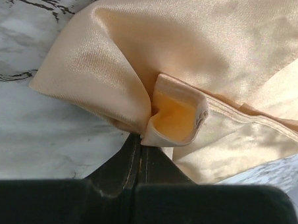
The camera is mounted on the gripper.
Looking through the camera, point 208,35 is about 11.7 centimeters away.
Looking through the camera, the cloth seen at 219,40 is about 12.2 centimeters away.
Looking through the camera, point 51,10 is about 8.7 centimeters away.
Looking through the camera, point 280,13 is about 12.0 centimeters away.
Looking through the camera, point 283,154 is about 27.6 centimeters away.
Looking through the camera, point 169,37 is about 11.1 centimeters away.
